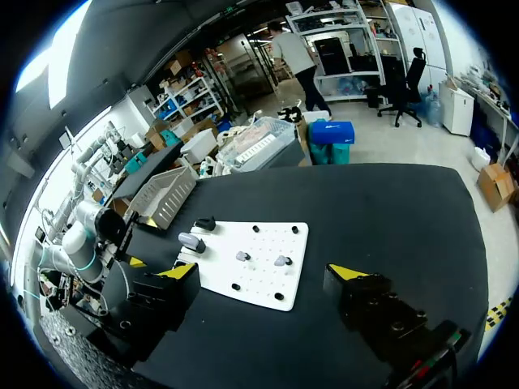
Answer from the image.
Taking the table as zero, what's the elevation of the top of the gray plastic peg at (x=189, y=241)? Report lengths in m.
0.065 meters.
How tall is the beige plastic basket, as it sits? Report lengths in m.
0.082 meters.
